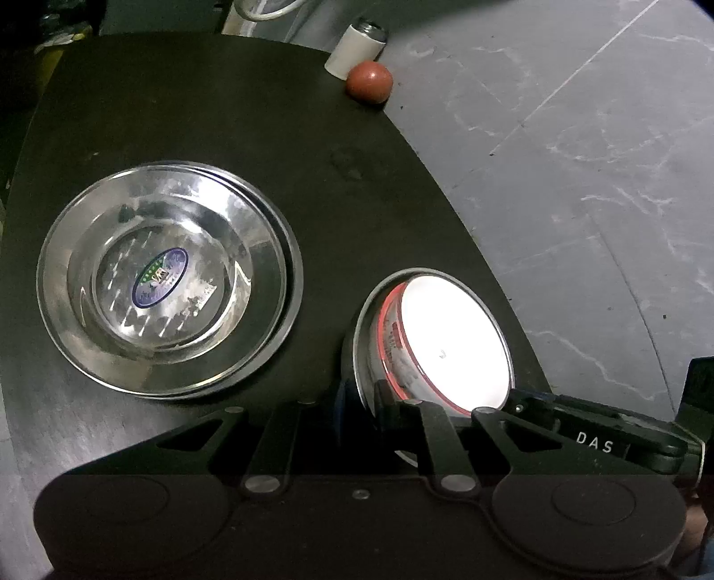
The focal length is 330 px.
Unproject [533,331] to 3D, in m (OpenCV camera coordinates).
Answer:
(0.213, 0.035, 0.371)

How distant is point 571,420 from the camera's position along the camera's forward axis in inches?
5.83

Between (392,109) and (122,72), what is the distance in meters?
0.394

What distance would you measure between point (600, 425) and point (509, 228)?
0.942 feet

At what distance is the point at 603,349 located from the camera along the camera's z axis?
11.83 inches

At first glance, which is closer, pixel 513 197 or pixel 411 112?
pixel 513 197

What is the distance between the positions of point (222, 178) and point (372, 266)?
0.483ft

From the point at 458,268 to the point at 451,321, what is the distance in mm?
187

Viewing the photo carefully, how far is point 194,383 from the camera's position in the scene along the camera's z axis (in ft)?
0.498

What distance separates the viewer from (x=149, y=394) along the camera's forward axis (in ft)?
0.447

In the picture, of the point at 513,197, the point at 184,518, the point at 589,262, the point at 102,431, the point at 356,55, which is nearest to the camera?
the point at 184,518

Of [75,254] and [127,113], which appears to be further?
[127,113]

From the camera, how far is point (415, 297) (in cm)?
18.0

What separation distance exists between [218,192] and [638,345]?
1.391 feet

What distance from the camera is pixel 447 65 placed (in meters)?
0.362

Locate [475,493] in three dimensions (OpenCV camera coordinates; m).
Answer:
(0.022, 0.036, 0.052)

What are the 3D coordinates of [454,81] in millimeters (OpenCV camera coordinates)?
(127, -298, 363)

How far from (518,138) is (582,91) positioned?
10.5 cm

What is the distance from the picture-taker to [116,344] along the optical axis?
0.148 m

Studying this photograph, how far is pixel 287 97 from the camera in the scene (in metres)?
0.356

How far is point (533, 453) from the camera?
65 millimetres

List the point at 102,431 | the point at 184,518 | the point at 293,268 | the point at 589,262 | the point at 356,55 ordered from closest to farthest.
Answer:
the point at 184,518, the point at 102,431, the point at 293,268, the point at 589,262, the point at 356,55
